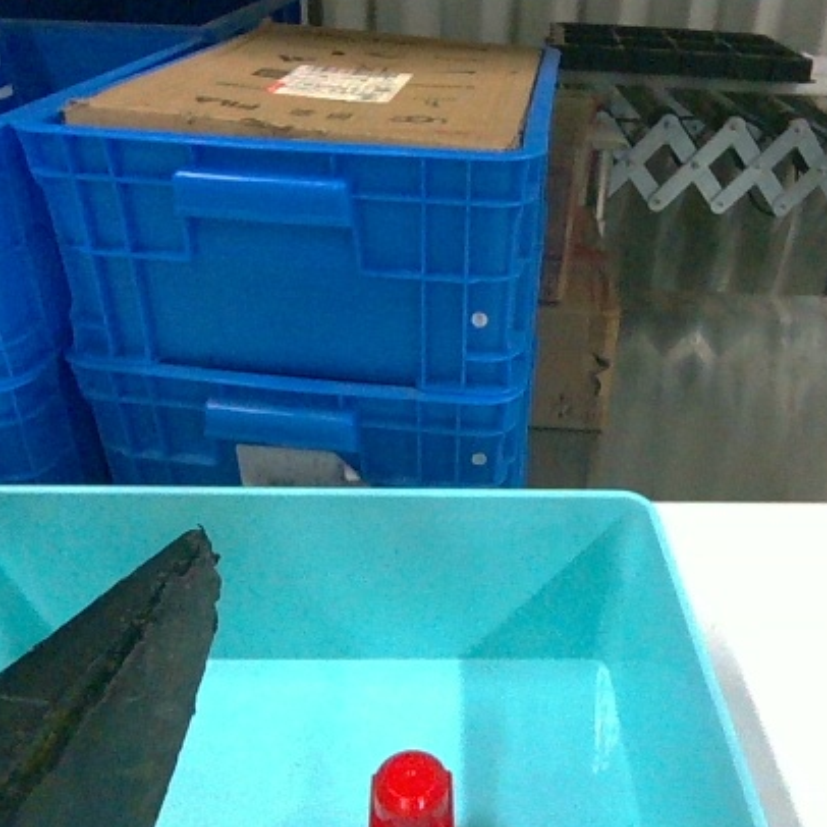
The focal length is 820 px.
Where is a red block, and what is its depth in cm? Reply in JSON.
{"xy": [412, 801], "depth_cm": 28.1}
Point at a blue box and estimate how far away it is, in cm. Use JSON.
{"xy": [589, 616], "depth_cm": 39.1}
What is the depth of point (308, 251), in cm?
49.7
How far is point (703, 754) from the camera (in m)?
0.271
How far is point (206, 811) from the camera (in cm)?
33.5
